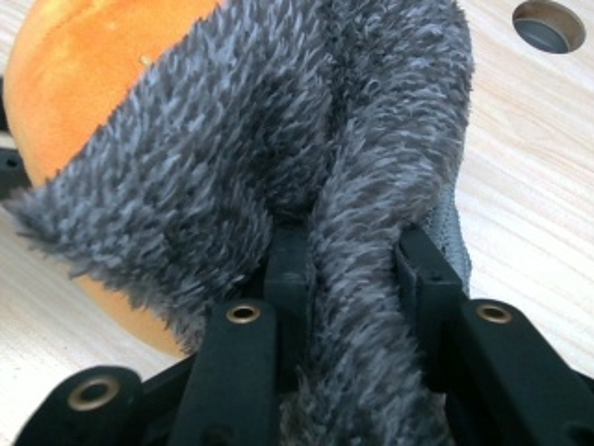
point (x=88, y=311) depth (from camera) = 19.0 centimetres
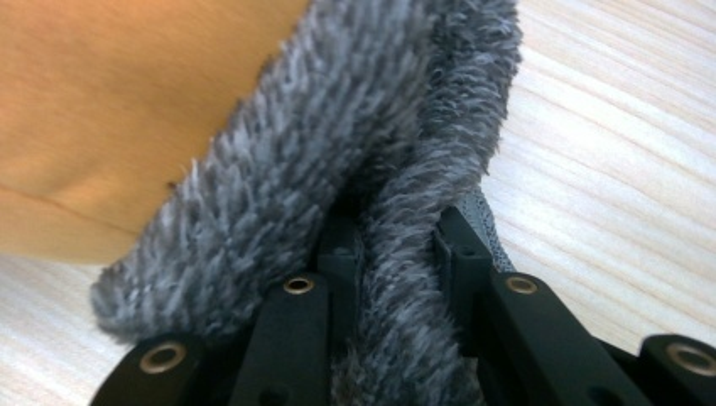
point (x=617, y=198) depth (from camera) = 13.6 centimetres
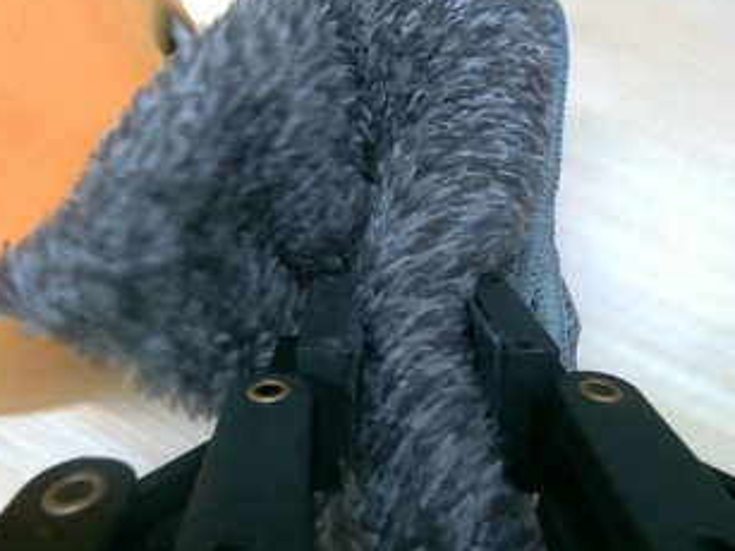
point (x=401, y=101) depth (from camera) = 10.6 centimetres
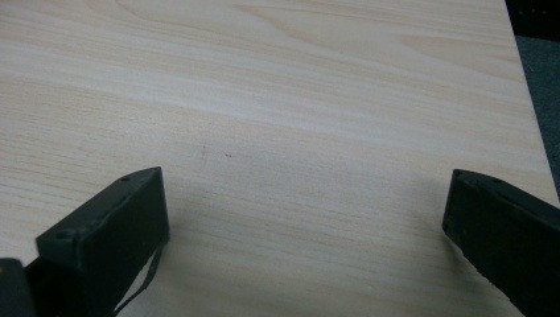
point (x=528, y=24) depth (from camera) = 108.7 centimetres
